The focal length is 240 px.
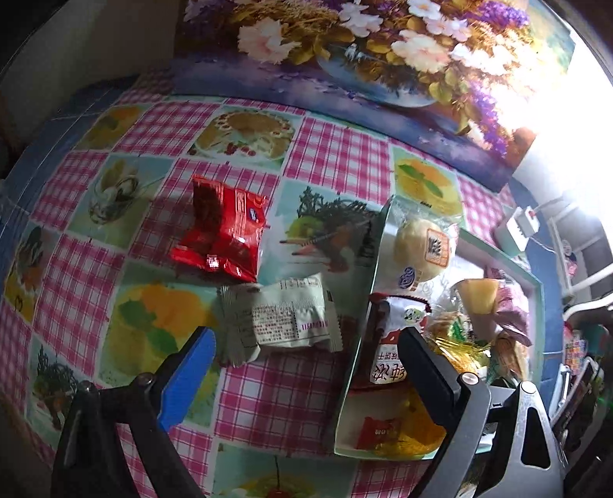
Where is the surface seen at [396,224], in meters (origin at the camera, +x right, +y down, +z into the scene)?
(0.079, -0.023, 0.201)

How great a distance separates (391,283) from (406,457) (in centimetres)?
14.7

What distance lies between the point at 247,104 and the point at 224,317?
0.29 metres

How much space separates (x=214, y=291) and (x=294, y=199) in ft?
0.38

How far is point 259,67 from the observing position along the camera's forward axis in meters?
0.26

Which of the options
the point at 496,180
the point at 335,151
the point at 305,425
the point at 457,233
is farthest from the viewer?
the point at 496,180

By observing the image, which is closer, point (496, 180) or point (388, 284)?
point (388, 284)

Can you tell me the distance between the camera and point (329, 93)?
0.28m

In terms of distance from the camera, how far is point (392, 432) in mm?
136

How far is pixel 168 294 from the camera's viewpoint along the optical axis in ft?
0.57

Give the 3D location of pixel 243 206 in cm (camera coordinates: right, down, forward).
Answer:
(-5.1, -3.5, 18.5)

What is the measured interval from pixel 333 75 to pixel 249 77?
4.66 inches

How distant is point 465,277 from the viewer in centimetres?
23.1

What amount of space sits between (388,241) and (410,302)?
56mm

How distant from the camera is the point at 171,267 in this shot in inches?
7.24

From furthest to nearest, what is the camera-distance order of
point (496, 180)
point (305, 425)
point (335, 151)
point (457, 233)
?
point (496, 180)
point (335, 151)
point (457, 233)
point (305, 425)

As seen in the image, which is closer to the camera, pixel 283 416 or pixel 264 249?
pixel 283 416

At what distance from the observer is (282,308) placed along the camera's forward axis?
0.555ft

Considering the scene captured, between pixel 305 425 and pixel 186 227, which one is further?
pixel 186 227

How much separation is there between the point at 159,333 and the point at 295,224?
0.511 ft

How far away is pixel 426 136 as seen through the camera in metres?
0.30

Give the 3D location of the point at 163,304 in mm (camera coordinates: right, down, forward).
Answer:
(-120, 44, 170)

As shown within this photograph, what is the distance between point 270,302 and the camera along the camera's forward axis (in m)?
0.17
